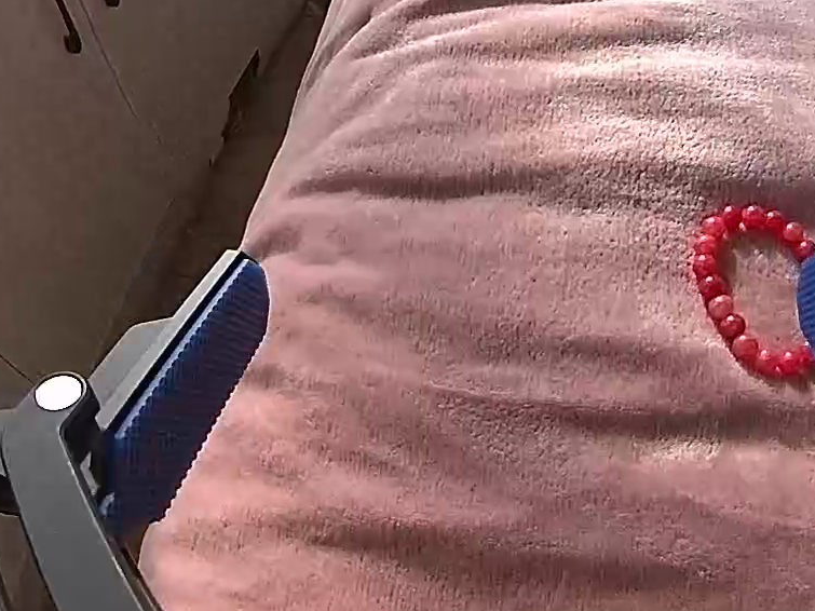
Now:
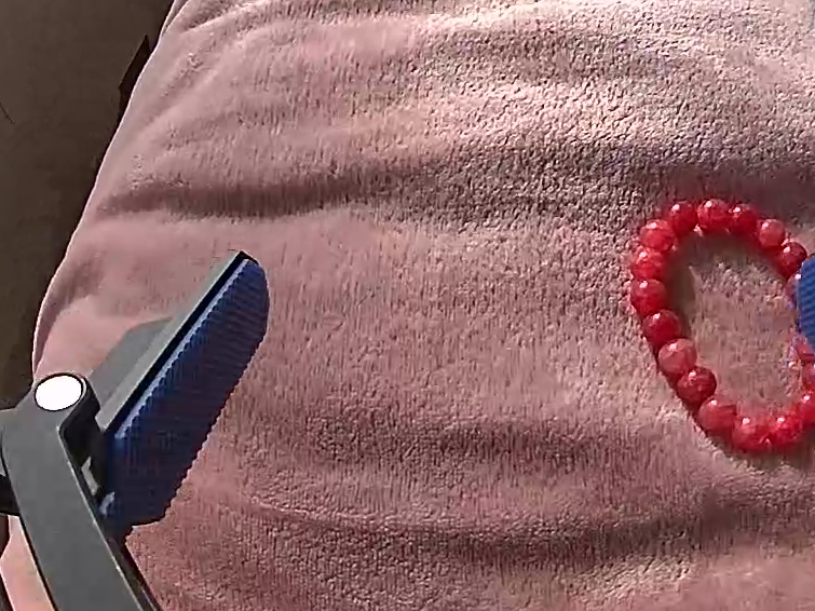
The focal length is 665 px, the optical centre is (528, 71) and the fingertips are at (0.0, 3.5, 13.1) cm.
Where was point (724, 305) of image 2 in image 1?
[757, 277]
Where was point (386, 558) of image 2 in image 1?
[520, 422]
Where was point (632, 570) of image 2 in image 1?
[680, 444]
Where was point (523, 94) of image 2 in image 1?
[627, 125]
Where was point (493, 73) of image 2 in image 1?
[606, 109]
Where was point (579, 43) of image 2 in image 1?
[667, 91]
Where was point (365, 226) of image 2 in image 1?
[514, 208]
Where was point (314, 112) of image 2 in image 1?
[476, 128]
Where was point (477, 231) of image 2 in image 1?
[592, 215]
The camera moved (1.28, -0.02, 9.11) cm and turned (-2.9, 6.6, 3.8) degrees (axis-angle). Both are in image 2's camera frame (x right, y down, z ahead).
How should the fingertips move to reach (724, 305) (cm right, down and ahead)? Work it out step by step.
Same point in image 1: (757, 277)
Lens distortion: large, but it has little effect on this depth
With the camera's turn undone = (757, 277) rotated by (2.9, -6.6, -3.8) degrees = (683, 222)
Disparity in y = 222 − 305 = -83 px
Pixels from centre = 222 − 71 = 151 px
Depth = (focal length × move down − pixels from centre × move ahead) / disparity = (665 × (-0.02) − 151 × 9.11) / (-83) = (-13.3 − 1375.61) / (-83) = -1388.91 / (-83) = 16.7 cm
Right of the camera ≈ 5.3 cm
Down from the camera ≈ 6.3 cm
Offset = (right, down, depth) − fingertips = (5.3, 6.3, 16.7) − (0.0, 3.5, 13.1) = (5.3, 2.8, 3.6) cm
Between the fingers? no
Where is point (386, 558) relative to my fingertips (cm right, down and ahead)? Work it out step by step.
Same point in image 1: (520, 422)
Lens distortion: too large to triangulate
Estimated depth ≈ 12.0 cm
Right of the camera ≈ -3.3 cm
Down from the camera ≈ 11.2 cm
Offset = (right, down, depth) − fingertips = (-3.3, 11.2, 12.0) − (0.0, 3.5, 13.1) = (-3.3, 7.7, -1.1) cm
Between the fingers? no
